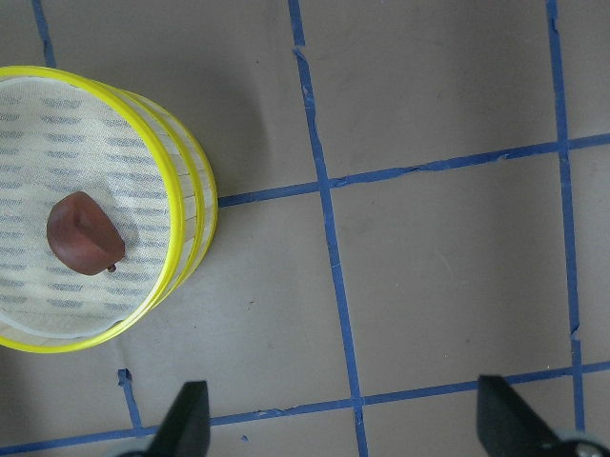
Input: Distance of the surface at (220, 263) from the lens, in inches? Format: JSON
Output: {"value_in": 18}
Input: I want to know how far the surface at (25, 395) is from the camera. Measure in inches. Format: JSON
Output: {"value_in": 19}
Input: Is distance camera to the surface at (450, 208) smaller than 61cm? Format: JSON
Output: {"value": true}
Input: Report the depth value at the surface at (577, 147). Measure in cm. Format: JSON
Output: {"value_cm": 43}
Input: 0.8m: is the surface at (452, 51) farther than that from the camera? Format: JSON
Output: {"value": false}
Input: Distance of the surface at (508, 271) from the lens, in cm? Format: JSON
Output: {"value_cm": 45}
